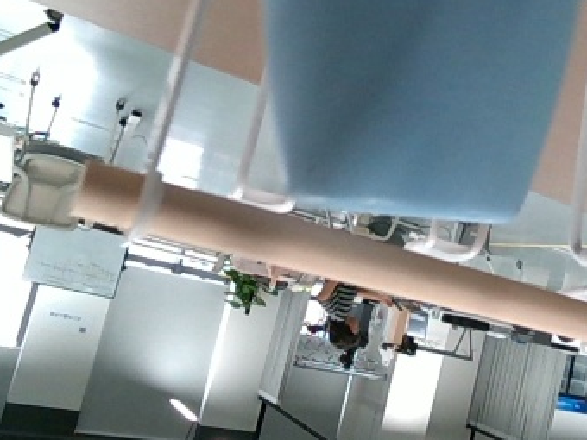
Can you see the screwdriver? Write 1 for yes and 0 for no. 0
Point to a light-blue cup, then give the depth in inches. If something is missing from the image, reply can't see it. (422, 7), 6.4 in
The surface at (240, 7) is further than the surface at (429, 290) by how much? 11.0 in.
